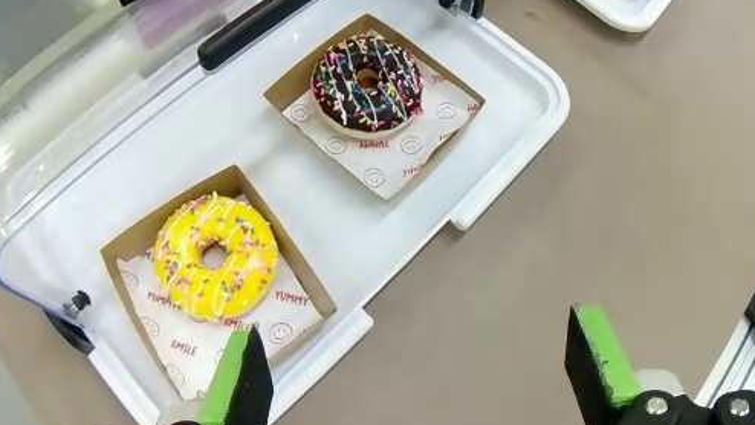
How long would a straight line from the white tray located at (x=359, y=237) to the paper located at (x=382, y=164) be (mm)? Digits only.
68
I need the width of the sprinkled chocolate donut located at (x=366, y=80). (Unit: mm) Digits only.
88
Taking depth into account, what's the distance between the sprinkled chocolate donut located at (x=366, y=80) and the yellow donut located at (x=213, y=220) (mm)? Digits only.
174
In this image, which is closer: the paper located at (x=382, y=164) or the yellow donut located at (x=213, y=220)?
yellow donut
